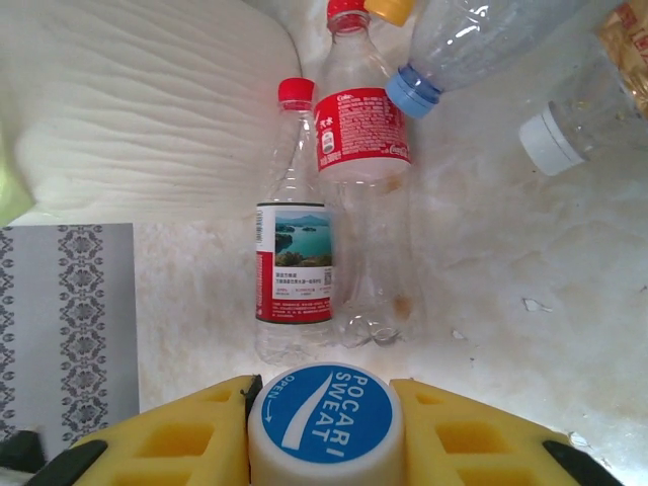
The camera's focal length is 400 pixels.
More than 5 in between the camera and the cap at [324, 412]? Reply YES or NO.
NO.

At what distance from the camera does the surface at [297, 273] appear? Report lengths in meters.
0.297 m.

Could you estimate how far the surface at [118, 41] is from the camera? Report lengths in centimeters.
24.8 cm.

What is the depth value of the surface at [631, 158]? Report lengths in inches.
7.5 in.

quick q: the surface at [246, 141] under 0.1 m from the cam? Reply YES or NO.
NO.

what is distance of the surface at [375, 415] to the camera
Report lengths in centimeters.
7.5 cm.

